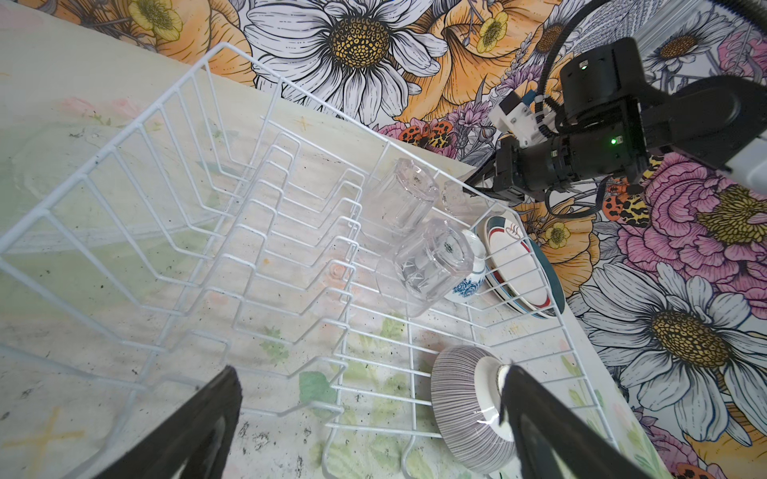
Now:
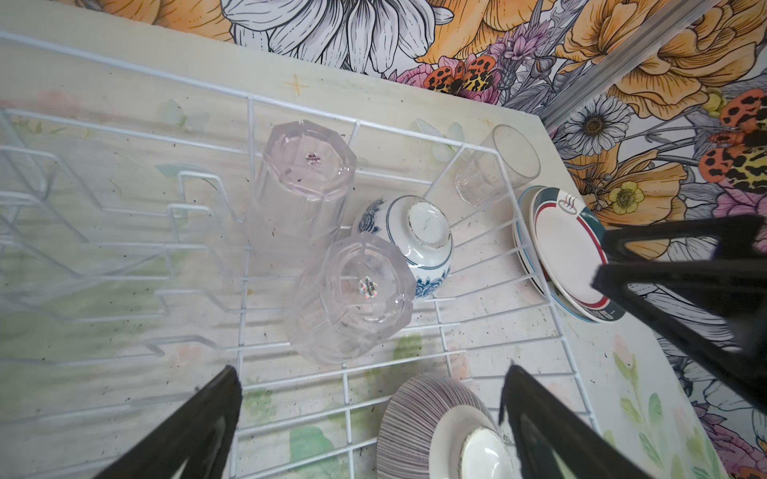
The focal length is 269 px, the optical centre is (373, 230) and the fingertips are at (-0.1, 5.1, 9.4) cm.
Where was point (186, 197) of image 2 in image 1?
[219, 186]
